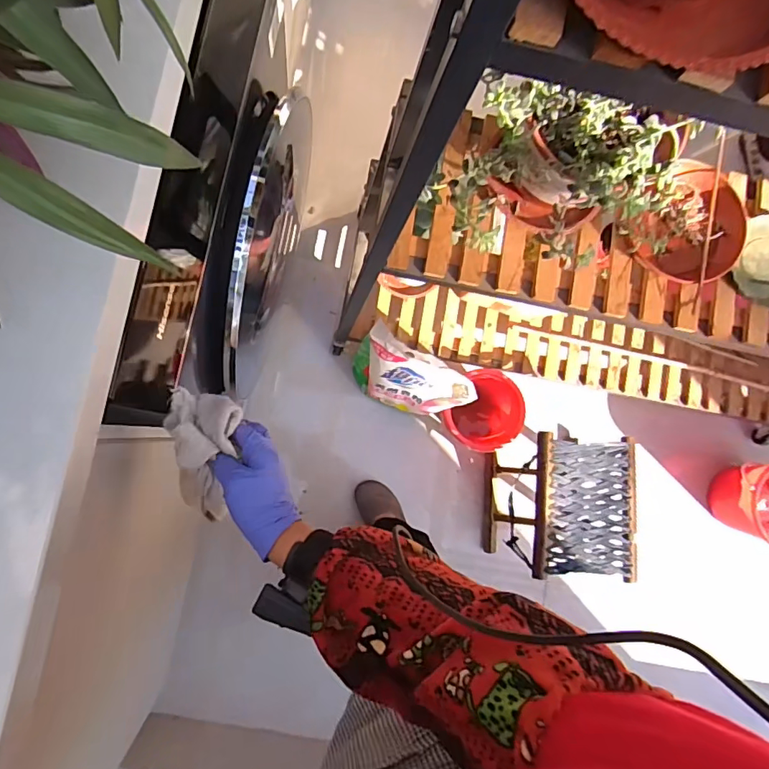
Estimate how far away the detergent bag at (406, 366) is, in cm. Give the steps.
Endpoints: (366, 335), (472, 402)
Physical size: about 27.8 cm
Size in the image = sqrt((472 - 366)^2 + (402 - 335)^2) = 125 px
Focal length: about 500 px
Depth = focal length * physical size / size in the image = 500 * 27.8 / 125 = 111.2 cm
